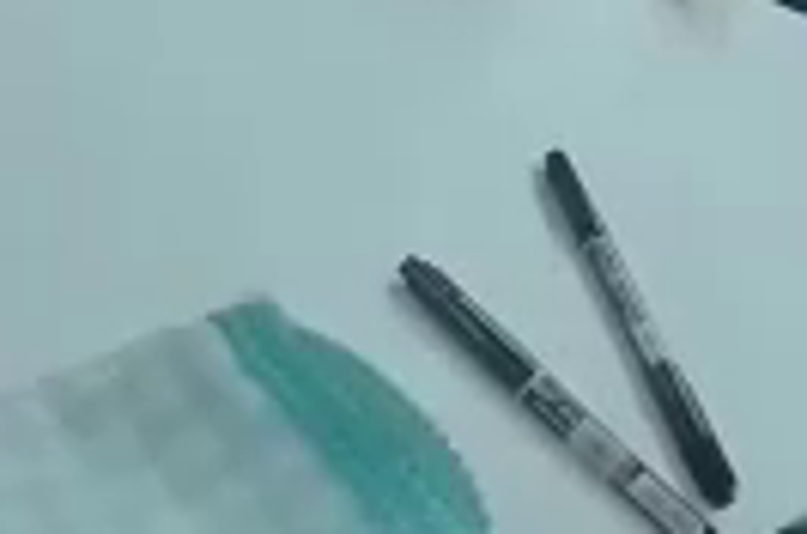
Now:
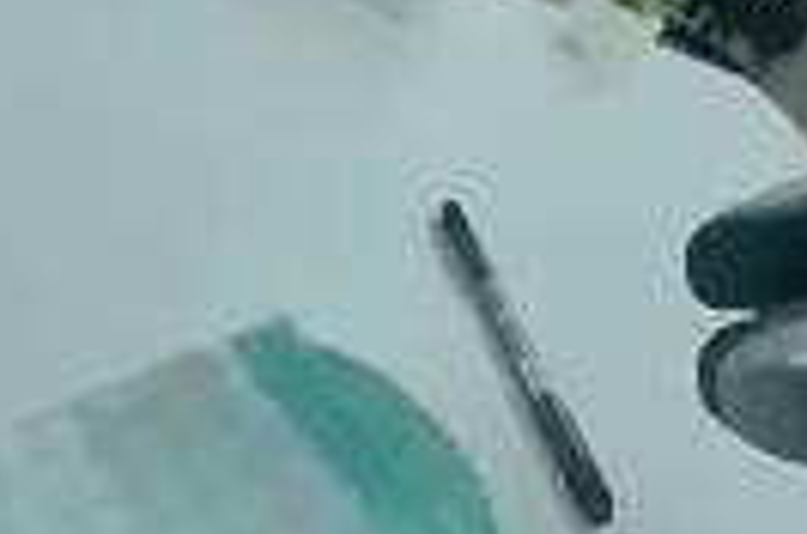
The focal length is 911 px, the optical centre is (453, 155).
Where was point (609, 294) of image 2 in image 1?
[716, 255]
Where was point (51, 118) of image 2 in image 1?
[125, 58]
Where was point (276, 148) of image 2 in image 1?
[365, 94]
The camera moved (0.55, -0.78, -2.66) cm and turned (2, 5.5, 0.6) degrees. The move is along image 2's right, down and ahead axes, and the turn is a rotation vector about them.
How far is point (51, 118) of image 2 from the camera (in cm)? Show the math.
Match in image 1: (125, 58)
Lens distortion: too large to triangulate
Depth ≈ 31.4 cm
